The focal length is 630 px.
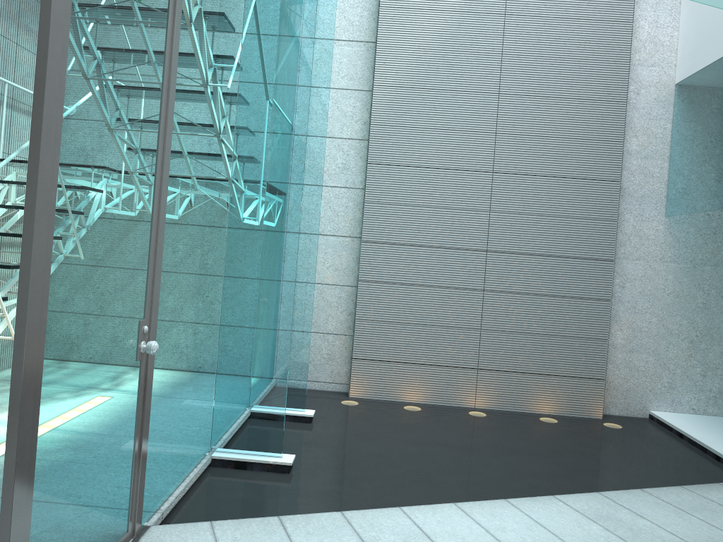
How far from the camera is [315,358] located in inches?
203

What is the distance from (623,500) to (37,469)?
2625mm

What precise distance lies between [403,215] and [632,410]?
7.98 ft

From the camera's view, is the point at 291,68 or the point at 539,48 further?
the point at 539,48

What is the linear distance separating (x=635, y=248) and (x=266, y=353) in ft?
10.8

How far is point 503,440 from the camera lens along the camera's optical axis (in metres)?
4.09

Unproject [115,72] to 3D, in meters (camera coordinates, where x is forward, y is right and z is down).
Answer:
(1.85, -0.73, -0.52)

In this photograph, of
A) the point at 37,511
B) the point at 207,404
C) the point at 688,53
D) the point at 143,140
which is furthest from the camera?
the point at 688,53

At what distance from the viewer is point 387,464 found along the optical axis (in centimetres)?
346

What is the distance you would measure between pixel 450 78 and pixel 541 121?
79 cm

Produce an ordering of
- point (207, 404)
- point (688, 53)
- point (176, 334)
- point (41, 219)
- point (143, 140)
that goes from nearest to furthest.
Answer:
1. point (41, 219)
2. point (143, 140)
3. point (176, 334)
4. point (207, 404)
5. point (688, 53)

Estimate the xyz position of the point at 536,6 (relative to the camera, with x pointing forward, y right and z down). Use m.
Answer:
(4.92, 1.38, -1.91)

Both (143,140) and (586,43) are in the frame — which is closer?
(143,140)

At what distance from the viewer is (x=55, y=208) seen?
157 cm

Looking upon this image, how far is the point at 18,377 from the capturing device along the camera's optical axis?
4.82 ft

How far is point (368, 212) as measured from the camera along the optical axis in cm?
496

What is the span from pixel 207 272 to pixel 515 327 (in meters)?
2.79

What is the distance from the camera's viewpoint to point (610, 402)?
5.06 metres

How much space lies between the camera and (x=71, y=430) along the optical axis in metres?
1.75

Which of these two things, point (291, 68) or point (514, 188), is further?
point (514, 188)

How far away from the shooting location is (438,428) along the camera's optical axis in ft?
14.0

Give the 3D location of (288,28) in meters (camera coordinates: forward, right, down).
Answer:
(3.27, -0.38, -1.15)

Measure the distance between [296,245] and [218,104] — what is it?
805 millimetres
